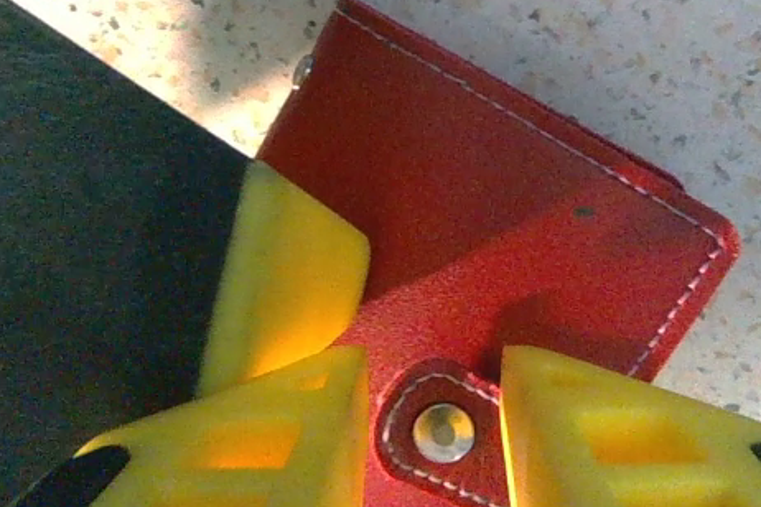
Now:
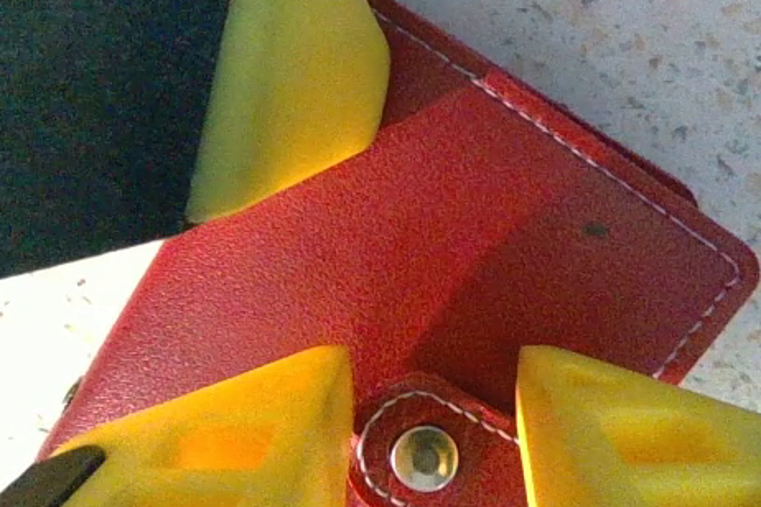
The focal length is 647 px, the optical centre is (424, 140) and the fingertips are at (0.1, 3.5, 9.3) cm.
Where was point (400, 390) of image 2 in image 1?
[418, 372]
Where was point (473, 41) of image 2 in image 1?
[490, 62]
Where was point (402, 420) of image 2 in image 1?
[421, 399]
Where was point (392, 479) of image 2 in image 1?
[415, 453]
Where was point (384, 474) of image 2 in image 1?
[407, 450]
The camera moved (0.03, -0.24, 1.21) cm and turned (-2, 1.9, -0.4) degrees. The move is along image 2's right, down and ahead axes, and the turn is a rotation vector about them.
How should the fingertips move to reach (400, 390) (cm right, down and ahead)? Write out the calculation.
Same point in image 1: (418, 372)
Lens distortion: small
With the camera's turn undone = (418, 372) rotated by (2, -1.9, 0.4) degrees = (395, 347)
Disparity in y = 347 - 390 = -43 px
Pixels from centre = 347 - 140 = 207 px
Depth = (focal length × move down - pixels from centre × move ahead) / disparity = (647 × (-0.24) - 207 × 1.21) / (-43) = (-155.28 - 250.47) / (-43) = -405.75 / (-43) = 9.4 cm
Right of the camera = (x - centre x) × depth / focal length = (400 - 424) × 9.4 / 647 = -0.3 cm
Down from the camera = (y - centre y) × depth / focal length = (390 - 140) × 9.4 / 647 = 3.6 cm
Offset = (right, down, depth) - fingertips = (-0.3, 3.6, 9.4) - (0.1, 3.5, 9.3) = (-0.4, 0.1, 0.1) cm
Is that point where the fingertips would close? yes
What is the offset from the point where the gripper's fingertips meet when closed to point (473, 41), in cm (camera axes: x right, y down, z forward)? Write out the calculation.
Same point in image 1: (490, 62)
Lens distortion: small
With the camera's turn undone = (490, 62) rotated by (2, -1.9, 0.4) degrees = (469, 40)
Disparity in x = 469 - 473 = -4 px, too small to triangulate
Depth by eye ≈ 10.9 cm
Right of the camera = (x - centre x) × depth / focal length = (473 - 424) × 10.9 / 647 = 0.8 cm
Down from the camera = (y - centre y) × depth / focal length = (41 - 140) × 10.9 / 647 = -1.7 cm
Offset = (right, down, depth) - fingertips = (0.8, -1.7, 10.9) - (0.1, 3.5, 9.3) = (0.7, -5.2, 1.6) cm
Is that point where the fingertips would close? no
